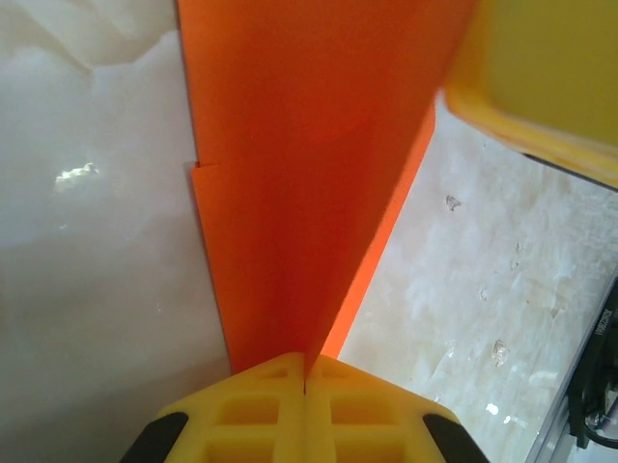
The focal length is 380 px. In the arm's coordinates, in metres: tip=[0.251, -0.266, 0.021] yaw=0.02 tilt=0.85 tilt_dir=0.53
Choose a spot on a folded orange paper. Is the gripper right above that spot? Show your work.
Folded orange paper: at (299, 193)
Going straight down, the gripper lands at: (285, 364)
Error right in the picture ≈ -0.002 m
Error up in the picture ≈ 0.044 m
Picture right, in the arm's axes = (cos(yaw), sin(yaw)) = (cos(0.02), sin(0.02)) = (1.000, 0.020)
Picture up, in the arm's axes = (-sin(yaw), cos(yaw)) = (-0.020, 1.000)
Move = error right · picture right + error up · picture up = -0.002 · (1.000, 0.020) + 0.044 · (-0.020, 1.000) = (-0.003, 0.044) m
New position = tip + move = (0.251, -0.266) + (-0.003, 0.044) = (0.248, -0.222) m
Distance to move = √((-0.003)² + 0.044²) = 0.044 m
Lined up (within 0.02 m)? 0.044 ≥ 0.02, so no
